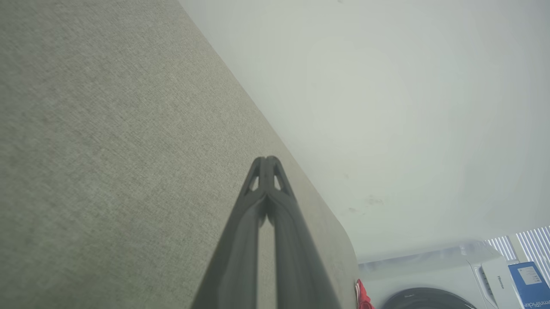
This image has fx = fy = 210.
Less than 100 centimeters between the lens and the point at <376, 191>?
yep

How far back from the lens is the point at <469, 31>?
48.1 centimeters

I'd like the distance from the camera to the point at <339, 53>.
54.2 centimeters

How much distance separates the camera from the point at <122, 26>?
21.4 centimeters

